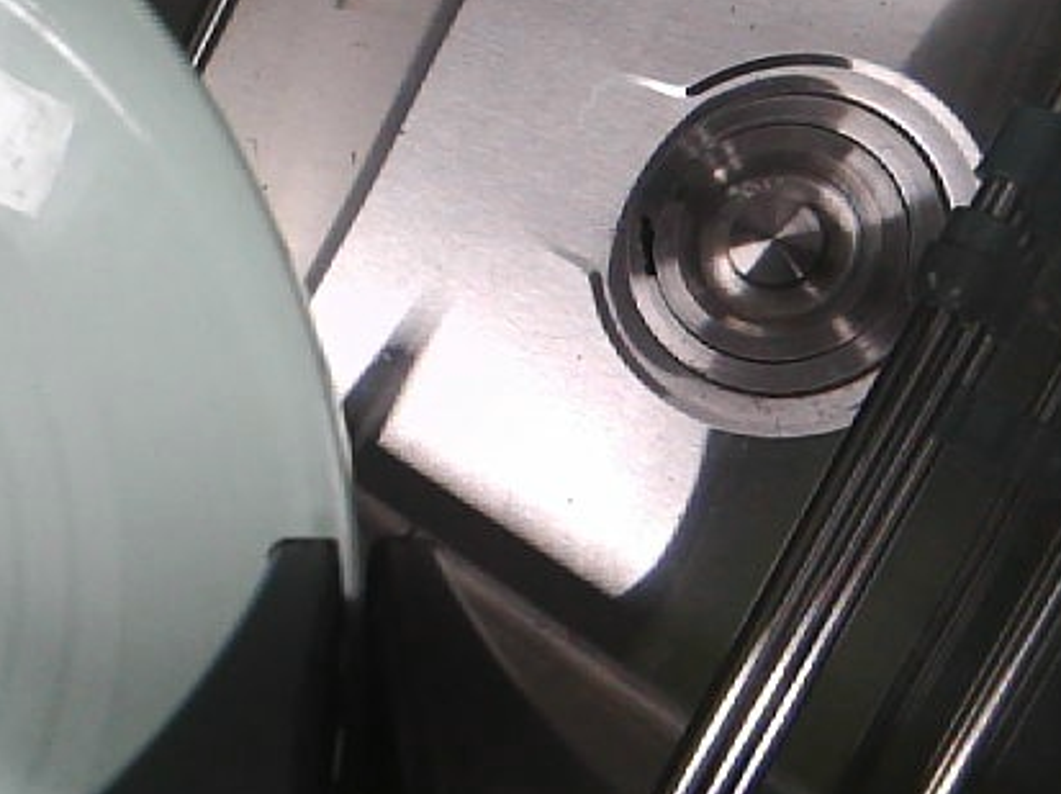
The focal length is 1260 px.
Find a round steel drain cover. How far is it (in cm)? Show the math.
Position in the image: (779, 219)
Opposite edges: (688, 413), (863, 69)
Size in pixels = √((863 - 688)² + (413 - 69)²) = 386 px
Actual size ≈ 13.5 cm
Distance from the camera = focal length × actual size / size in pixels = 1260 × 13.5 / 386 = 44.1 cm
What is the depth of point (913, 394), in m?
0.259
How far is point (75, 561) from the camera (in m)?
0.148
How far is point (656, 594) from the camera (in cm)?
45.0
